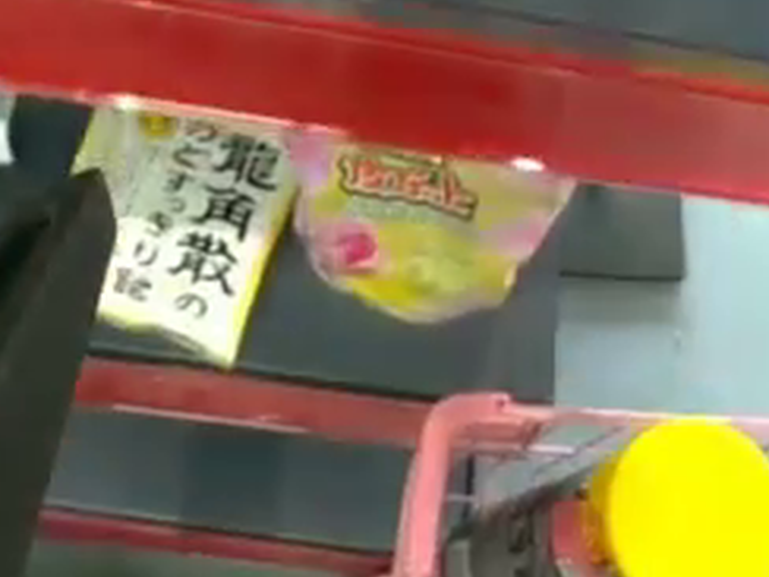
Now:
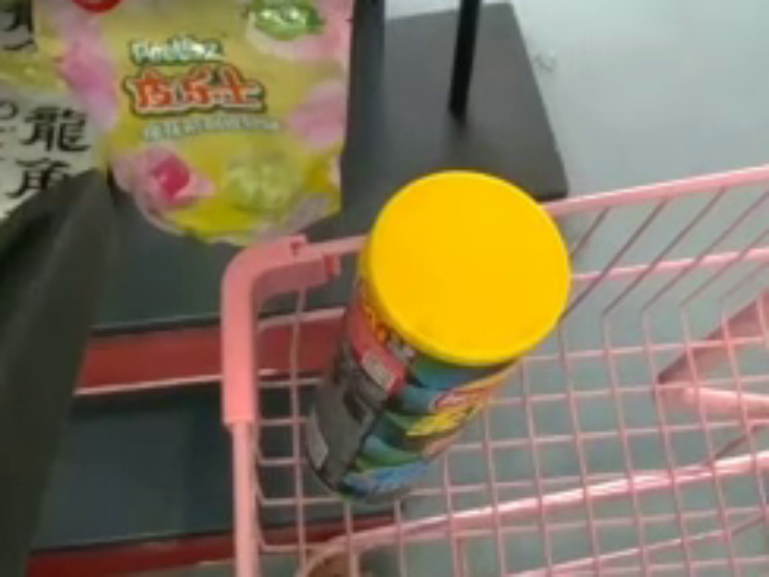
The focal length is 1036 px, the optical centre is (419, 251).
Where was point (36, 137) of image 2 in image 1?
[228, 165]
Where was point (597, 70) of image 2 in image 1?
hidden
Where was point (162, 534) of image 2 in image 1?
[229, 532]
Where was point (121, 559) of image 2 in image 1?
[183, 543]
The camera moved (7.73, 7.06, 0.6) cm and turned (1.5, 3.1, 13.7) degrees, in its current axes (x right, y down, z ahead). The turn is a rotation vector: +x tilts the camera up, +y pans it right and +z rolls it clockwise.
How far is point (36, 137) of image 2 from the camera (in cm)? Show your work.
Match in image 1: (228, 165)
Lens distortion: small
Without the rotation = (228, 165) rotated by (-1.5, -3.1, -13.7) degrees = (158, 246)
Parallax in x = 158 - 36 = 122 px
Pixels from centre = 158 - 419 = -261 px
Depth = (focal length * move right - pixels from centre * move ahead) / parallax = (1036 * 7.73 - (-261) * 0.6) / 122 = (8008.28 - (-156.6)) / 122 = 8164.88 / 122 = 66.9 cm
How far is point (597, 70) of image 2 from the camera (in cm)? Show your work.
Match in image 1: hidden, so can't triangulate
Depth: about 140.2 cm
